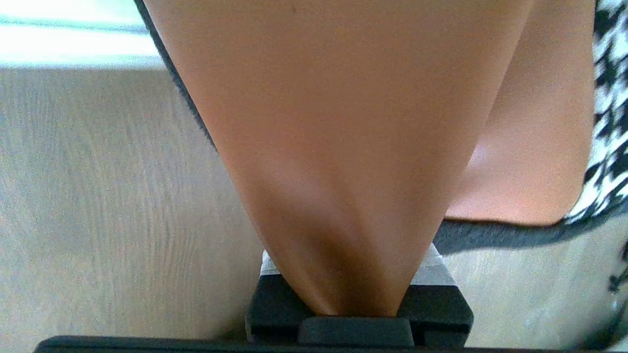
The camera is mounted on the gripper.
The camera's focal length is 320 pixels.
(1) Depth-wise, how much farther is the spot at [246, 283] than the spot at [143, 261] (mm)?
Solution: 101
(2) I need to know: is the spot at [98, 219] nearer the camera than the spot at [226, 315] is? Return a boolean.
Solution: True
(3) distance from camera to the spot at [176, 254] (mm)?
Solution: 470
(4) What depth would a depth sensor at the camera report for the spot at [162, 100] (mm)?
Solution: 384
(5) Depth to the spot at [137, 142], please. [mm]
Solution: 392
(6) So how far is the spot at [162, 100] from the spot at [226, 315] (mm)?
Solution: 370
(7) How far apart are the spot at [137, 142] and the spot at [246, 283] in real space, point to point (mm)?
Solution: 291
